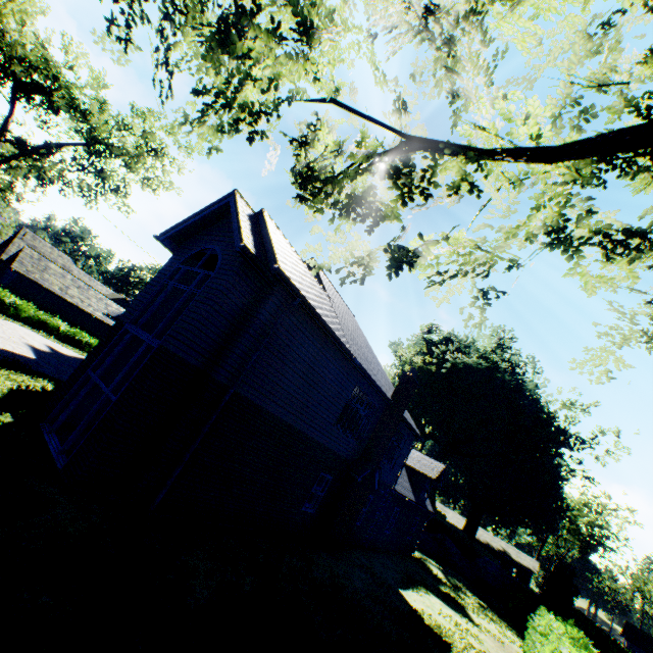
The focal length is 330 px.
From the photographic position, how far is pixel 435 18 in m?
1.89

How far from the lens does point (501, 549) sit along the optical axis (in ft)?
203

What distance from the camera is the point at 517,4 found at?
217cm

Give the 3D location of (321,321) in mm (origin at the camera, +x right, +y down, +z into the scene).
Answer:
(-151, -151, 10719)

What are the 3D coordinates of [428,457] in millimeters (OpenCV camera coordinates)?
(8172, 10554, 26281)

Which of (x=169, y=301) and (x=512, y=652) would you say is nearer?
(x=169, y=301)

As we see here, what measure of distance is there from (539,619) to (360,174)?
70.0 feet

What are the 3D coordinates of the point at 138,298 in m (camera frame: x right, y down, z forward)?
(-6.34, -0.94, 10.99)

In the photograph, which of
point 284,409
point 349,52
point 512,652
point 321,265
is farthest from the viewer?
point 512,652

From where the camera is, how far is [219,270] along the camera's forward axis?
9.41m

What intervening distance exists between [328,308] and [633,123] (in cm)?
978

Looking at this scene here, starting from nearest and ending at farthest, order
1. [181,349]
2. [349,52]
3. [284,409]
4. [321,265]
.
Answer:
[349,52], [321,265], [181,349], [284,409]

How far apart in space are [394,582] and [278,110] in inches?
746

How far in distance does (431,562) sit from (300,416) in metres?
21.9

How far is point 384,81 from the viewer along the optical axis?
3.53 metres

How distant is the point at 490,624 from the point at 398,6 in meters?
26.9

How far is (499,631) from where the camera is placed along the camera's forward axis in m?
18.2

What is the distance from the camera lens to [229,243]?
1010cm

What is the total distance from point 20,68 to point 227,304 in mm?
25638

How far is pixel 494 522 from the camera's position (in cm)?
6203

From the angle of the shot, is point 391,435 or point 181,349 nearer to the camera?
point 181,349

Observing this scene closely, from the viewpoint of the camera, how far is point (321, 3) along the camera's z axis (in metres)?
2.17

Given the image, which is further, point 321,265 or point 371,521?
point 371,521
